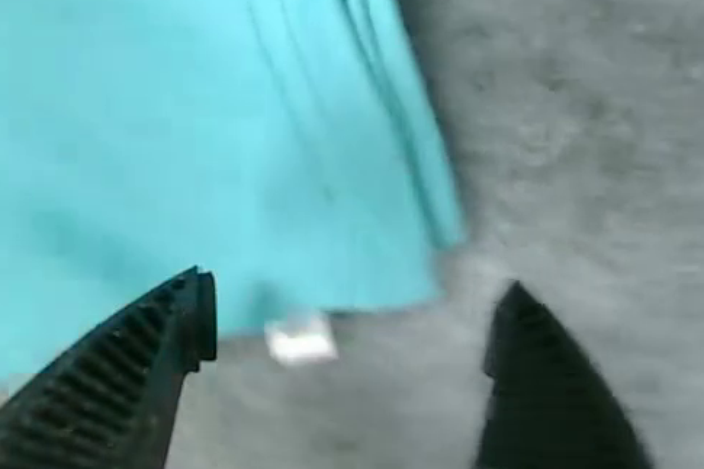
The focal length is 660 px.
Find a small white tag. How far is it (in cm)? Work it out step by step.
Position in the image: (298, 340)
Endpoints: (268, 346), (333, 335)
Span in the image = sqrt((333 - 268)^2 + (346 - 335)^2) = 66 px
True span: about 1.7 cm
Depth = focal length * true span / span in the image = 660 * 1.7 / 66 = 17.0 cm
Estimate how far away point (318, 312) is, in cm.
16.6
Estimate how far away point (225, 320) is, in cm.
16.8
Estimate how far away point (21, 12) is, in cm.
15.0
